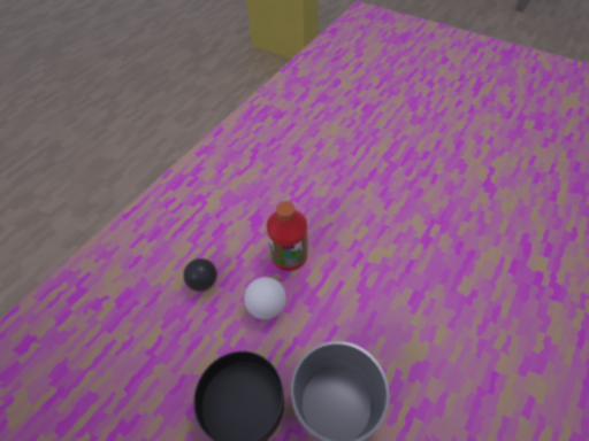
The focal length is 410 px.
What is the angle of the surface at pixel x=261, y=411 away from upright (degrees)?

90

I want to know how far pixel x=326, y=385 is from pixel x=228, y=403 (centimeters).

14.4

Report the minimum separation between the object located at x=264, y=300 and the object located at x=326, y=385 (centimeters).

9.5

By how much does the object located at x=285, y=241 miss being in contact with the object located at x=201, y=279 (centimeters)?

9.7

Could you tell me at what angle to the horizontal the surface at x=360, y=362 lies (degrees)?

85

